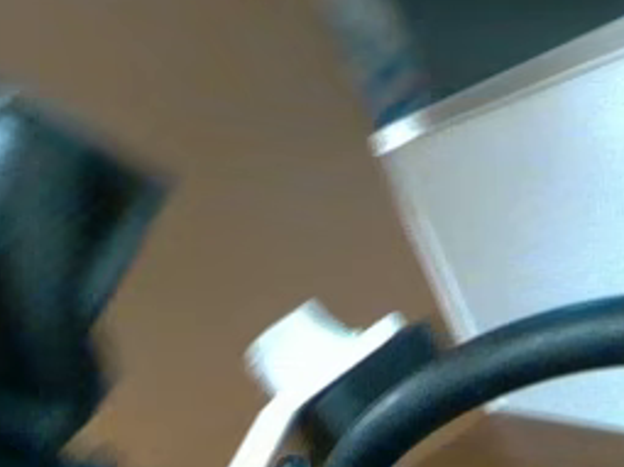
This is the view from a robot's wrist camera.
how much deeper in the frame is the spot at (42, 348) than the spot at (586, 360)
(in inches) Round it.
Answer:
The spot at (42, 348) sits 4 inches further back.
Tell me the distance from the viewpoint to the spot at (101, 465). (in inches) Round it.
Answer:
It's 7 inches away.
How much extra depth does the spot at (236, 57) have over the spot at (13, 243), in inches? Round it.
Answer:
It's 29 inches deeper.
Does the spot at (18, 377) appear closer to the camera than the spot at (145, 57) in this picture? (yes/no)
Answer:
Yes.
Distance of the spot at (42, 348) relative to the spot at (145, 57), in inches? Round it.
Answer:
They're about 29 inches apart.
The spot at (101, 465) is how far from the spot at (236, 57), in inches? Round it.
Answer:
That's roughly 30 inches.
